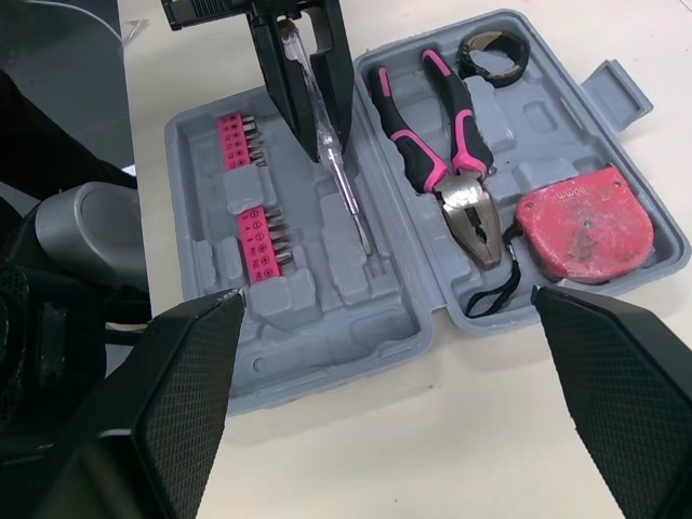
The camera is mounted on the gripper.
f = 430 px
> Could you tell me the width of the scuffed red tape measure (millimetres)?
57
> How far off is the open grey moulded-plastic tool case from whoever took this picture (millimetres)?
219
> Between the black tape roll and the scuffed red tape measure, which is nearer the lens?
scuffed red tape measure
